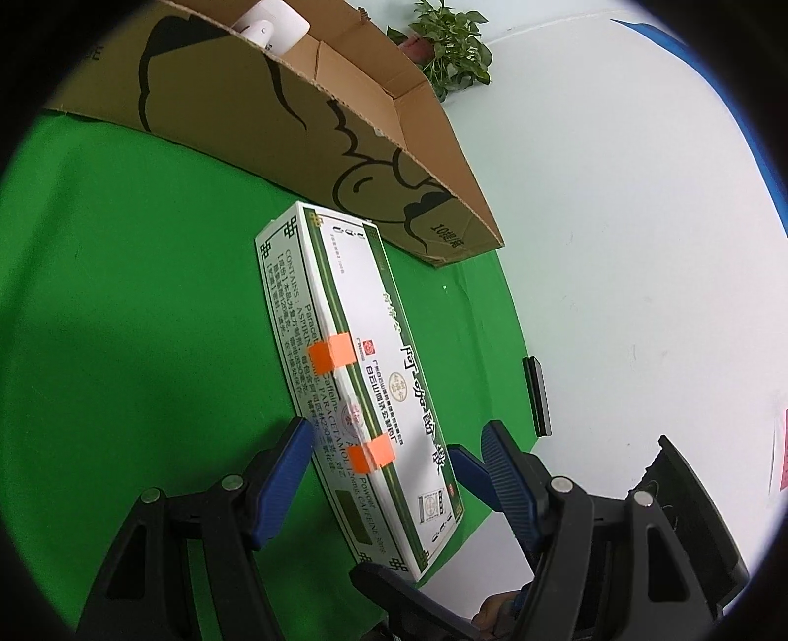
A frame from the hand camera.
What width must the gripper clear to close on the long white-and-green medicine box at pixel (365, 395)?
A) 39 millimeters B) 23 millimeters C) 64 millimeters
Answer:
C
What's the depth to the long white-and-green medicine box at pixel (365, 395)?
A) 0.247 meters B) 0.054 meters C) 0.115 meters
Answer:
C
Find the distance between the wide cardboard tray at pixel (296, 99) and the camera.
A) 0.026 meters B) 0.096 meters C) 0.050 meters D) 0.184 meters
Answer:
B
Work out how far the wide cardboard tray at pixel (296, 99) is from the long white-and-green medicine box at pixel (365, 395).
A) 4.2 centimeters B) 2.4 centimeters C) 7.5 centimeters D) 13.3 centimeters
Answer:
D
